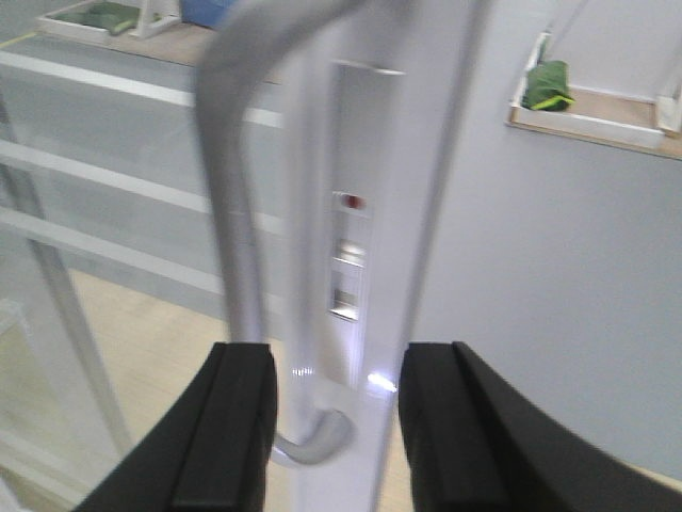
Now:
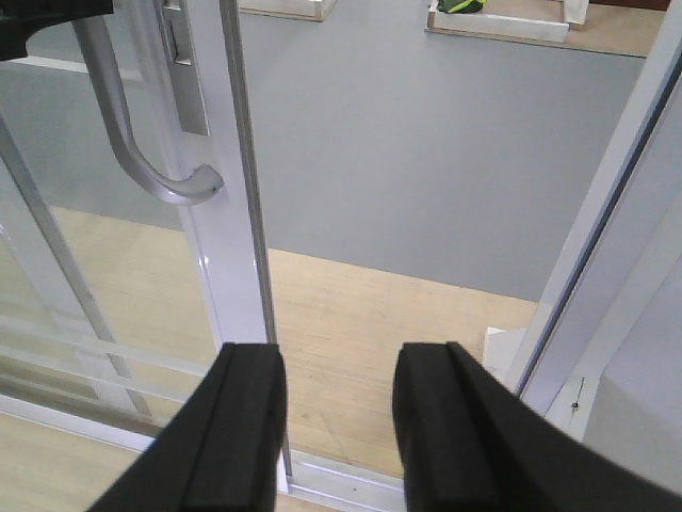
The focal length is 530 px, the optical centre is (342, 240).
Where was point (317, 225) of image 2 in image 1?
hidden
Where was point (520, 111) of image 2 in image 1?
[610, 222]
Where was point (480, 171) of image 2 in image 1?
[564, 288]
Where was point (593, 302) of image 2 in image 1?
out of view
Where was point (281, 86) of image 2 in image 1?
hidden
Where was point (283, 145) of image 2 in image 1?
hidden
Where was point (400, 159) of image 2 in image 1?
[472, 264]
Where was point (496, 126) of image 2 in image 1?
[582, 237]
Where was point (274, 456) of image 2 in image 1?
on the gripper
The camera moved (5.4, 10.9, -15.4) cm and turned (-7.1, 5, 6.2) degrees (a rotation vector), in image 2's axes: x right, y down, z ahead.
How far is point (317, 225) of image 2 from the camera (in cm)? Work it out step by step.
Match in image 1: hidden, so can't triangulate
Depth by eye: about 156.0 cm
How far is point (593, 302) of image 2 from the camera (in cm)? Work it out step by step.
Match in image 1: out of view, so can't triangulate
Depth by eye: about 46.9 cm
